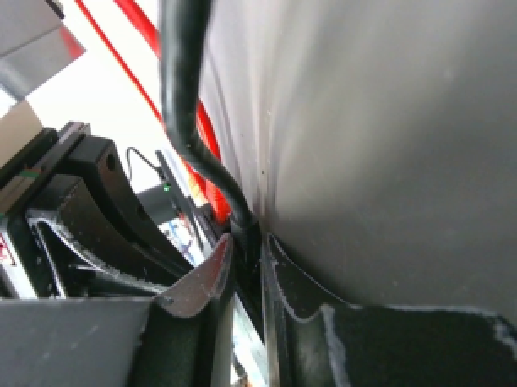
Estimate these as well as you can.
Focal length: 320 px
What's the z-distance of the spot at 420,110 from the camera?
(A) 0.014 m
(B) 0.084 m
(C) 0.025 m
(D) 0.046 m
(D)
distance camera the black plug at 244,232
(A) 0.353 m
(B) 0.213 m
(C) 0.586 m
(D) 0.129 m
(D)
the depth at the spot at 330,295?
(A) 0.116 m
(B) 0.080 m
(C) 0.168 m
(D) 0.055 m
(B)
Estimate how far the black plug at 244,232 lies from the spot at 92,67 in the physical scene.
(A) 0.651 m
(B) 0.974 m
(A)
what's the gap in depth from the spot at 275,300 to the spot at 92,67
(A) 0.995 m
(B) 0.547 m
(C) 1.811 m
(B)
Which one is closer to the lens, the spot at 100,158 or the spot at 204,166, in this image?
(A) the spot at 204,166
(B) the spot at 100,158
(A)
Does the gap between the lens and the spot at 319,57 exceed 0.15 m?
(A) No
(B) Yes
(A)
